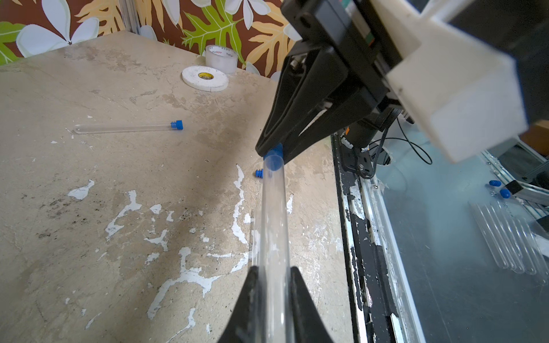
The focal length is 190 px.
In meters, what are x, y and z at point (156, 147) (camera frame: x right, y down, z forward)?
(-0.204, -0.035, 0.337)

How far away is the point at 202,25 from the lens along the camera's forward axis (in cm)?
64.9

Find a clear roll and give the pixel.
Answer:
(221, 58)

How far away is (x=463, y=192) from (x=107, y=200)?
2.387ft

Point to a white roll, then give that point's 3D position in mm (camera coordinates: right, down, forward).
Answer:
[204,79], at (-190, -234, 534)

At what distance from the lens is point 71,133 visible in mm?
313

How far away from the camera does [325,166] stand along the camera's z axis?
422 mm

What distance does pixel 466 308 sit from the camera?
0.914 feet

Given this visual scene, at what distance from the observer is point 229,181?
1.079 feet

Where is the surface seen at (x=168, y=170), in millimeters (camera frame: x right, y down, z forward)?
(-170, 3, 312)

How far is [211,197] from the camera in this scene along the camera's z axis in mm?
299

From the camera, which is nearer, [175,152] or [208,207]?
[208,207]

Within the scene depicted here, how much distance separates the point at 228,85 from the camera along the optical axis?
0.552 meters

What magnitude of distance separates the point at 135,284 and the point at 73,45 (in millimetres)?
624

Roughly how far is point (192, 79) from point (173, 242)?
0.407 meters

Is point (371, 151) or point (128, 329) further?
point (371, 151)

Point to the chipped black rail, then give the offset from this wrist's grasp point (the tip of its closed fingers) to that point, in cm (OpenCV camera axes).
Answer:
(353, 237), offset (13.1, 5.5, 22.1)

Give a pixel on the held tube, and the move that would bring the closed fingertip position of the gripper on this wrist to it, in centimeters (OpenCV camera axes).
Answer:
(272, 219), offset (0.0, -2.6, 0.5)

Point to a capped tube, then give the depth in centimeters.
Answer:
[127,128], 34.9 centimeters

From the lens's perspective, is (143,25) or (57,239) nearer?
(57,239)

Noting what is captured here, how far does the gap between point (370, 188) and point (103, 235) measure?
17.43 inches

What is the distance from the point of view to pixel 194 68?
1.784 ft

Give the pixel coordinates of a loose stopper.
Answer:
[259, 173]
